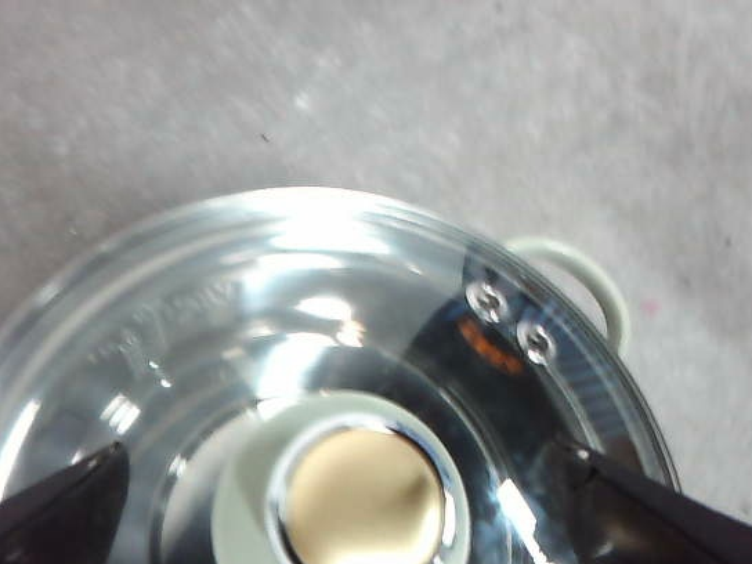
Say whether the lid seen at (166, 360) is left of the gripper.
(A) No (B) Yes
(B)
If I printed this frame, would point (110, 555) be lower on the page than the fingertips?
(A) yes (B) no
(A)
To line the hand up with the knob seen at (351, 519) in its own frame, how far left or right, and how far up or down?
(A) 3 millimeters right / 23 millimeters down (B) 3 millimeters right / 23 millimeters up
(A)
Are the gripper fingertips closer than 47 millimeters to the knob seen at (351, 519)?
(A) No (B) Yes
(B)
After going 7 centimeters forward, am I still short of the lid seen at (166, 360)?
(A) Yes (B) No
(A)
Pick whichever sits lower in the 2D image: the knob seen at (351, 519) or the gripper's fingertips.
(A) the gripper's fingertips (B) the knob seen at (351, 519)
(B)
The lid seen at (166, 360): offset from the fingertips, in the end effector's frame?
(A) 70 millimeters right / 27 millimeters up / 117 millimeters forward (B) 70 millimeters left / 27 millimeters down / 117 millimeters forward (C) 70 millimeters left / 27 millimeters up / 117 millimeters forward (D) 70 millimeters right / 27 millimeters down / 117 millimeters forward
(B)
